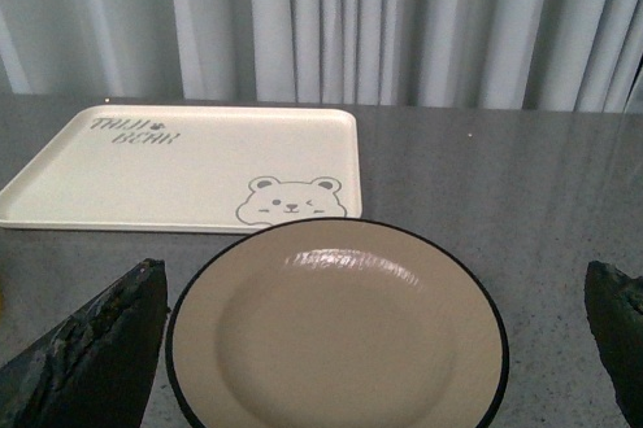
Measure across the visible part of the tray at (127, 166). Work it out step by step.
Physical span ~ 37.9 cm
Edge pixels: (26, 166), (358, 172)
Span in pixels = sqrt((358 - 26)**2 + (172 - 166)**2) = 332 px
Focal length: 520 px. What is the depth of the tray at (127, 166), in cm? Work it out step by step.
Distance from the camera = focal length * physical span / span in pixels = 520 * 37.9 / 332 = 59.4 cm
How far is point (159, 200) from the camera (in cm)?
54.4
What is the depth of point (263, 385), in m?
0.338
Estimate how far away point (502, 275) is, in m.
0.447
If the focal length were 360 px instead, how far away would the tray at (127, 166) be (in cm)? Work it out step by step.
Distance from the camera = focal length * physical span / span in pixels = 360 * 37.9 / 332 = 41.1 cm
